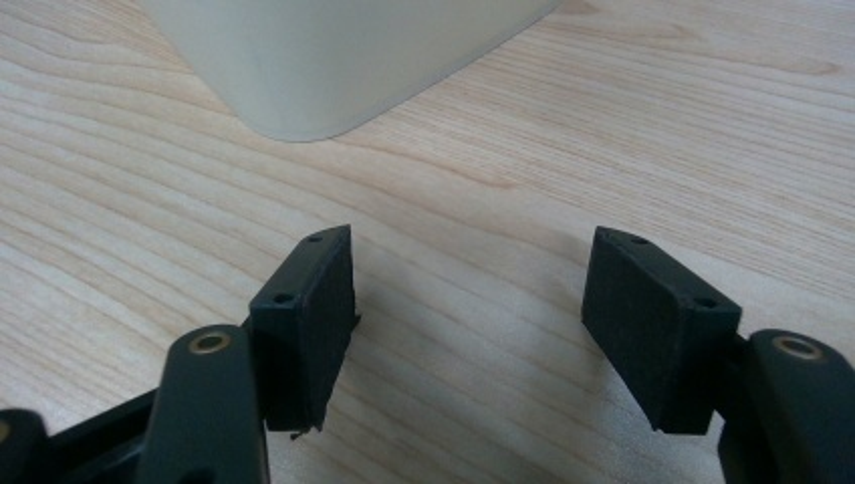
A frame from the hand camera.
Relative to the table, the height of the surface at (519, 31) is 0 inches.
